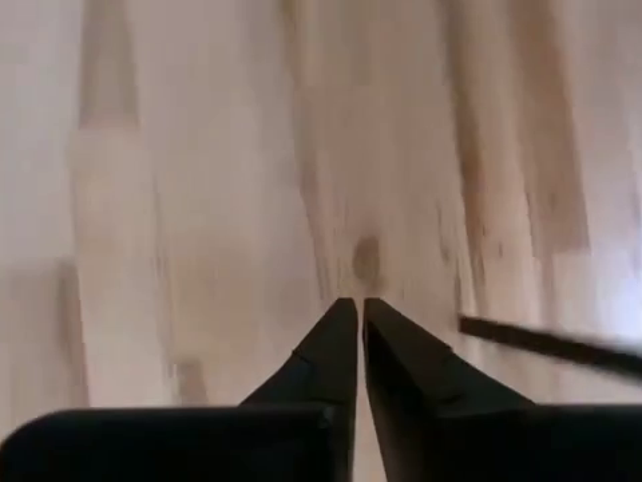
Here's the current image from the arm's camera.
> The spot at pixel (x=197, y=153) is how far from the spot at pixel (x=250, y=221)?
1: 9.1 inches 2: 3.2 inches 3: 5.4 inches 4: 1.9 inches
4: 1.9 inches
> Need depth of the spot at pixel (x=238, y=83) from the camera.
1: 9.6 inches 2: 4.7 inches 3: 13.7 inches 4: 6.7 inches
1: 9.6 inches
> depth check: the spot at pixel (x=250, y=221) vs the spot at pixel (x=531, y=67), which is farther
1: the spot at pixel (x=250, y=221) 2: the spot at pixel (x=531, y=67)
2: the spot at pixel (x=531, y=67)
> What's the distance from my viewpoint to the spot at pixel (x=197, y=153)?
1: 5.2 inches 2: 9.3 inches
2: 9.3 inches
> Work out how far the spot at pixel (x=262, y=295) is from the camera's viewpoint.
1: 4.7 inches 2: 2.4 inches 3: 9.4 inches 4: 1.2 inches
3: 9.4 inches
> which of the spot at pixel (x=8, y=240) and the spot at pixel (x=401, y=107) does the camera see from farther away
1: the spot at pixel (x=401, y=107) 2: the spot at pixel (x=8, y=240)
1: the spot at pixel (x=401, y=107)
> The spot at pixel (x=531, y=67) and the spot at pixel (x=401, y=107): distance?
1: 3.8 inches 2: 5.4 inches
1: 3.8 inches
